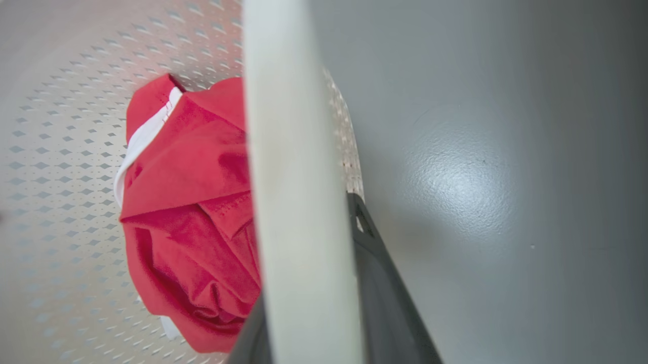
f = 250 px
estimated depth of pixel [149, 263]:
0.142 m
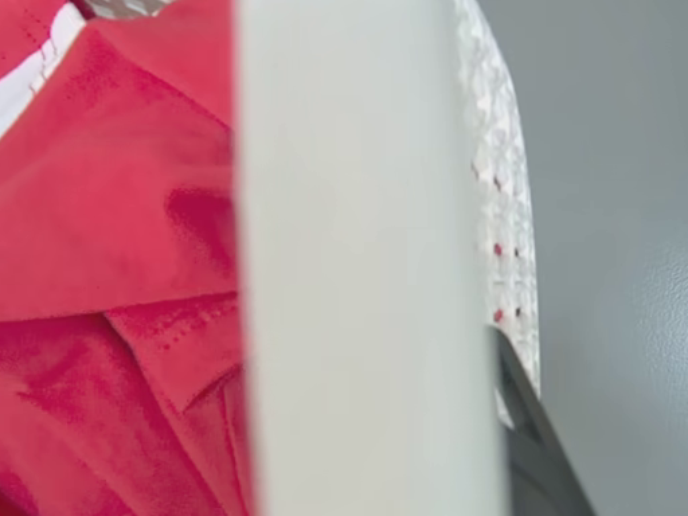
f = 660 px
estimated depth of pixel [156, 399]:
0.127 m
